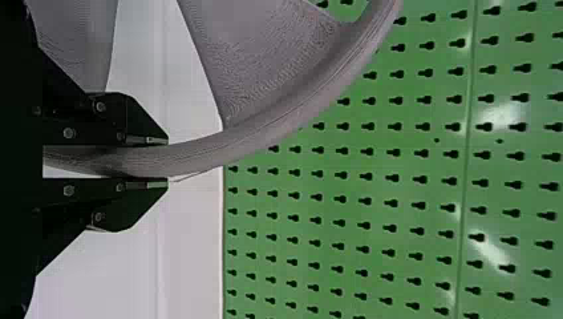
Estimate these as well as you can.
[request] Is the spot at (97, 303) farther from the camera than the spot at (444, 289)? Reply YES or NO.
[reply] NO
[request] Depth ordering question: the spot at (221, 188) in front of the spot at (165, 245) relative to the camera? Reply YES or NO.
[reply] NO
[request] Distance between the spot at (221, 188) and the spot at (97, 303) please
[mm] No need to be exact.
[reply] Around 330 millimeters.
[request] So how far away from us is the spot at (509, 302) in this picture? [mm] No need to be exact.
[reply] About 502 millimeters from the camera.
[request] please estimate depth for the spot at (266, 298)
[mm] No need to be exact.
[reply] 657 millimeters from the camera.
